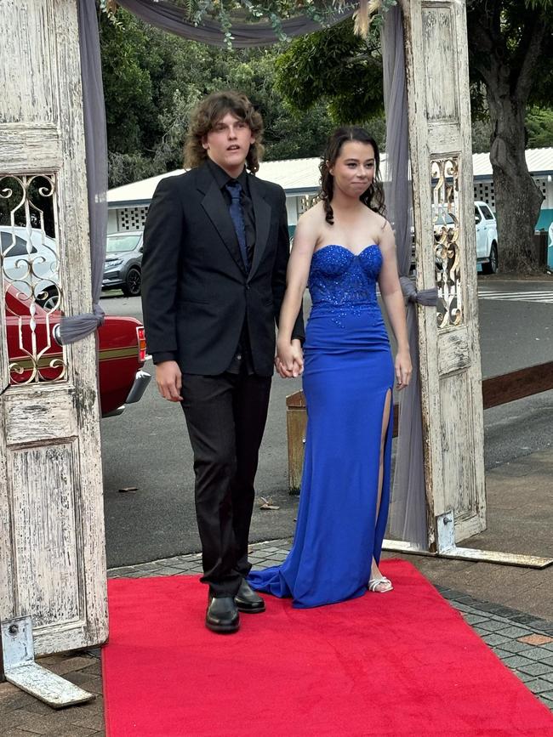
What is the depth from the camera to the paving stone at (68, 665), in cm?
485.2
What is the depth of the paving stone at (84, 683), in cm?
463.7
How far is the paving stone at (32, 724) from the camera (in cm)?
421.5
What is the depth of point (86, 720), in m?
4.223
